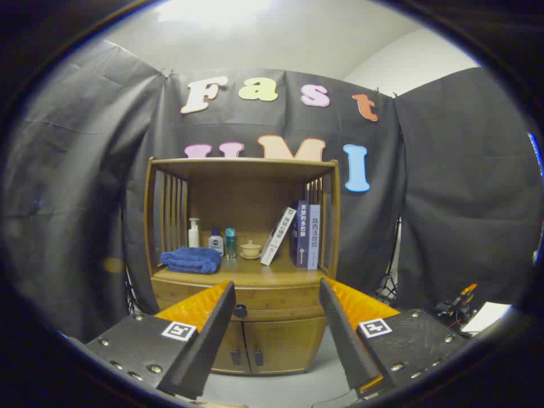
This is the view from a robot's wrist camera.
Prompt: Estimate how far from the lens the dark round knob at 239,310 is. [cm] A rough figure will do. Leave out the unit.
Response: 41

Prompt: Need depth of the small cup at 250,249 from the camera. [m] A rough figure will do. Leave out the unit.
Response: 0.70

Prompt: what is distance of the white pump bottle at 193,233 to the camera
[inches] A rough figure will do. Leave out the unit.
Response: 28

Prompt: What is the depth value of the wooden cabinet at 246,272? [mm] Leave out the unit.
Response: 568

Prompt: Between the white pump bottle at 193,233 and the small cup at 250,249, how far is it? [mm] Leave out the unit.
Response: 249

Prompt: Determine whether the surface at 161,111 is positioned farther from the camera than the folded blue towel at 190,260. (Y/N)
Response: Y.

